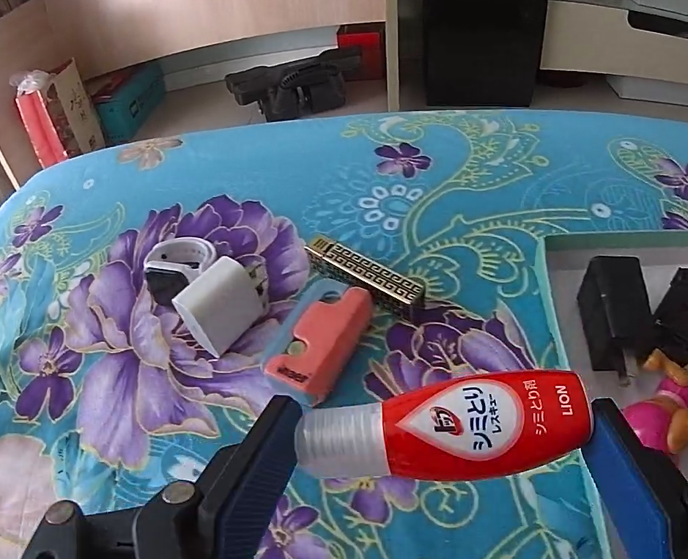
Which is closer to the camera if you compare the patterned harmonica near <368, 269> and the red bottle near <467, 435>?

the red bottle

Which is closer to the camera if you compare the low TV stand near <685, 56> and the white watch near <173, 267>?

the white watch

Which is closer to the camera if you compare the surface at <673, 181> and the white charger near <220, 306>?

the white charger near <220, 306>

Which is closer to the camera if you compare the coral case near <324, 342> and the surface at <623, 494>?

the surface at <623, 494>

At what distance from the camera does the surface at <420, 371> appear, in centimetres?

23.5 centimetres

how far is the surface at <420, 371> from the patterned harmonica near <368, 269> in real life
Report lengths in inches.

2.6 inches

